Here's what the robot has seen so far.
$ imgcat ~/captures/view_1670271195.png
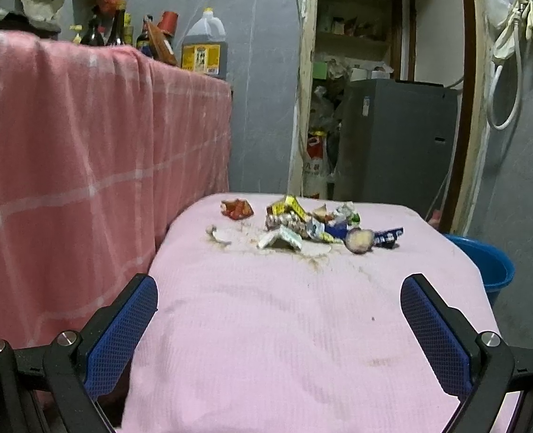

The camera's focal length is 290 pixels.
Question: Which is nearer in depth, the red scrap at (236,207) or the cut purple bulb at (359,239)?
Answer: The cut purple bulb

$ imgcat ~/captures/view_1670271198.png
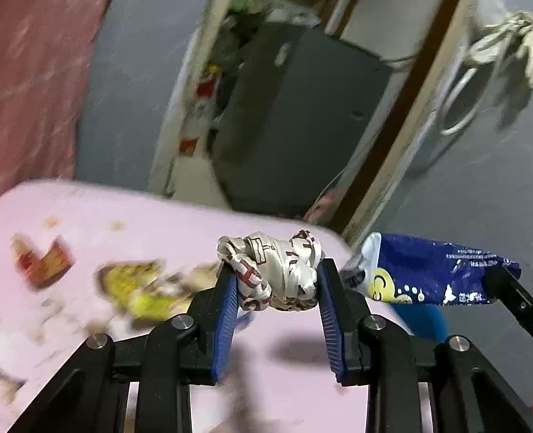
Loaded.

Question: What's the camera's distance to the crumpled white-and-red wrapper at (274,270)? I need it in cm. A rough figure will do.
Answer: 12 cm

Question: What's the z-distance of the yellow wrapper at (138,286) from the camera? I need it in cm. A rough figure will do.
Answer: 19 cm

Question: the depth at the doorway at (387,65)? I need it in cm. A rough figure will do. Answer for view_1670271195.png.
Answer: 188 cm

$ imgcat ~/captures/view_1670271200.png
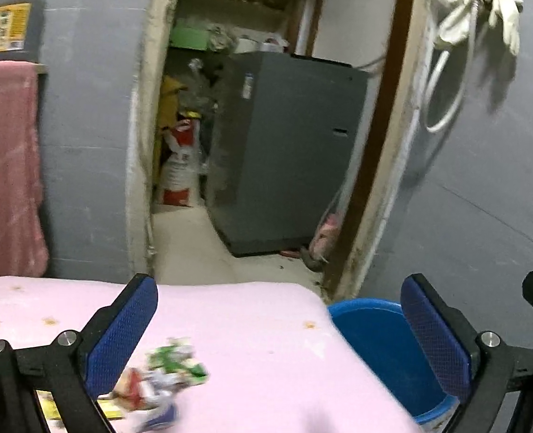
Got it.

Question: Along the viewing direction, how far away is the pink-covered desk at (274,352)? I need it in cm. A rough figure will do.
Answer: 26 cm

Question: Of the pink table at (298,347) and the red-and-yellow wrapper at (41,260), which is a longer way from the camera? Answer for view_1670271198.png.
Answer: The pink table

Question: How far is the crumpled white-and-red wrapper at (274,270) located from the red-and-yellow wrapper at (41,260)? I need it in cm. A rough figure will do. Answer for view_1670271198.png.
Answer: 16 cm

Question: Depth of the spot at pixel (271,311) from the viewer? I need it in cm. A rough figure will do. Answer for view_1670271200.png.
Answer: 31 cm

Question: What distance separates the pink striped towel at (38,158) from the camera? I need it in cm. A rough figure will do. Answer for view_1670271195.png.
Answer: 15 cm

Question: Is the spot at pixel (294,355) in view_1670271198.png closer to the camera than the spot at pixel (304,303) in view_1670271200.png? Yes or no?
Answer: Yes

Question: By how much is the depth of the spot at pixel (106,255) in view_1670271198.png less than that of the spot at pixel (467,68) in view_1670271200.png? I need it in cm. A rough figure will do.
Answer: 35 cm

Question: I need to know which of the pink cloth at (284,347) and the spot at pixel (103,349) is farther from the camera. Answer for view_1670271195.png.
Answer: The pink cloth at (284,347)

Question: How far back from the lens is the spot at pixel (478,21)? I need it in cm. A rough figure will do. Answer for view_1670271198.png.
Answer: 57 cm

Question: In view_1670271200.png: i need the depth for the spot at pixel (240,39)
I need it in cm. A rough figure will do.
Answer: 158 cm

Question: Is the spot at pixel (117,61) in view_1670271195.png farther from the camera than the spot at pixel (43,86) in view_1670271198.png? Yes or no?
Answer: No

